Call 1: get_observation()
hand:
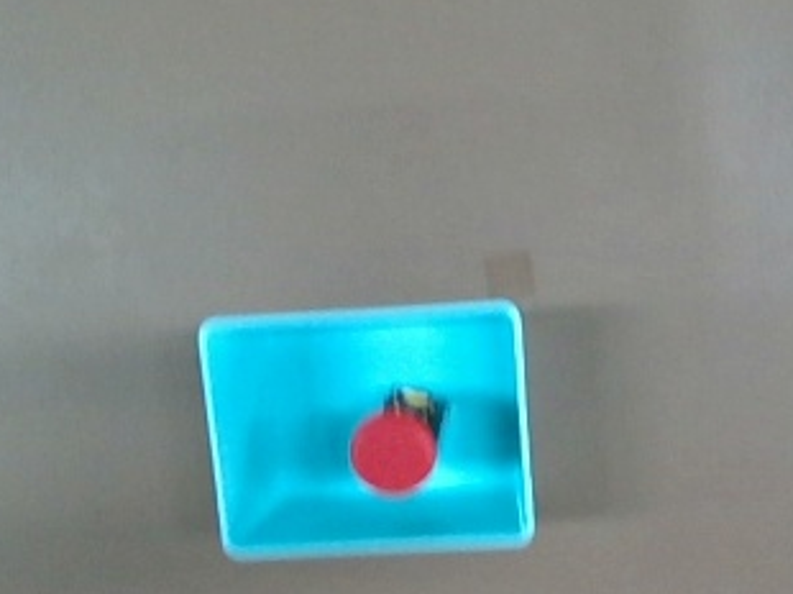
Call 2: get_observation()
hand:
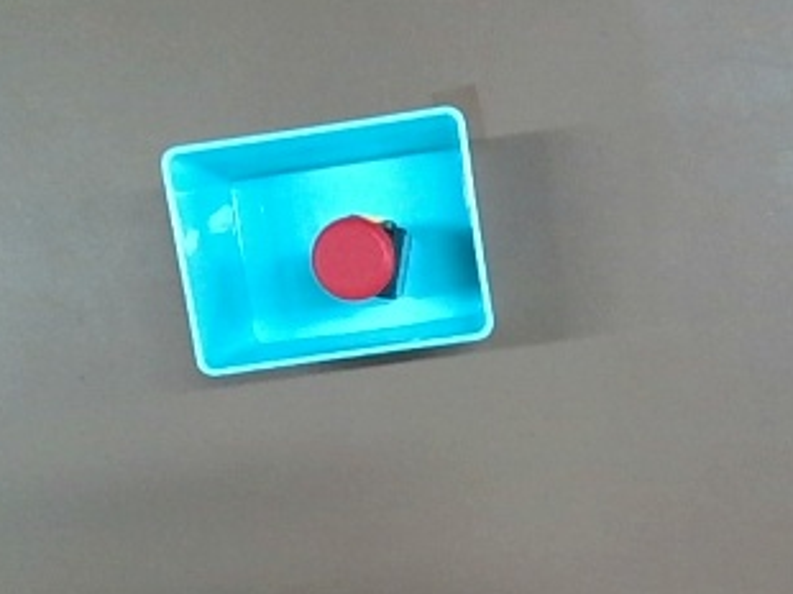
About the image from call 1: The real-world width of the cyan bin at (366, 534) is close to 15.8cm.
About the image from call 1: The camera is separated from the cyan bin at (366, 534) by 46.9cm.
